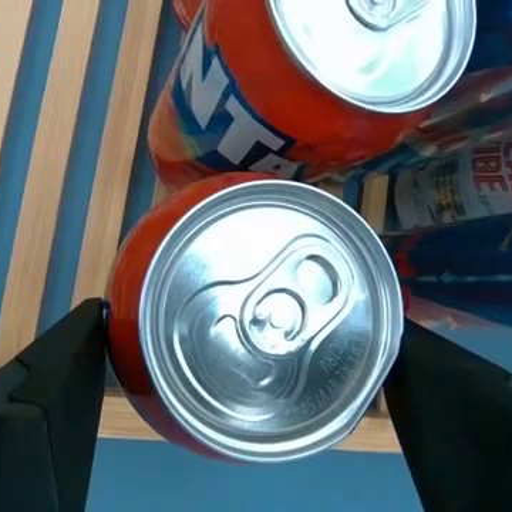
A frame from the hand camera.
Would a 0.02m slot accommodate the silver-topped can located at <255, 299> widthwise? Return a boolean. False
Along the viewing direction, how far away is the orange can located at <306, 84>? 0.098m
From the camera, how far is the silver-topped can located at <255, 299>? 0.085m
